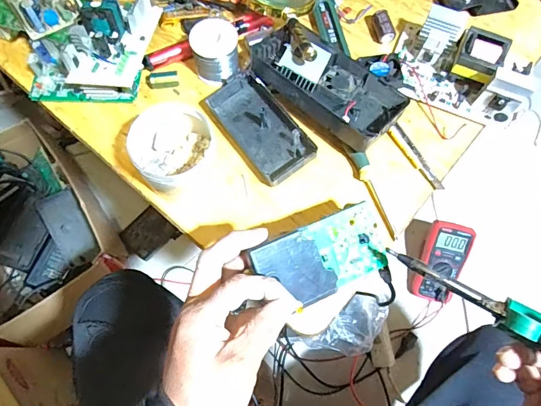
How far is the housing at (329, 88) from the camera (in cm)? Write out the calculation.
Edge pixels: (261, 38), (387, 130)
Actual size: about 17.5 cm
Apparent size = sqrt((387 - 261)^2 + (130 - 38)^2) = 156 px
Focal length: about 400 px
Distance = focal length * actual size / apparent size = 400 * 17.5 / 156 = 44.9 cm
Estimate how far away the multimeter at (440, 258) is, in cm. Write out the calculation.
Edge pixels: (455, 223), (424, 298)
Actual size: about 18.3 cm
Apparent size = sqrt((455 - 424)^2 + (298 - 223)^2) = 81 px
Distance = focal length * actual size / apparent size = 400 * 18.3 / 81 = 90.4 cm
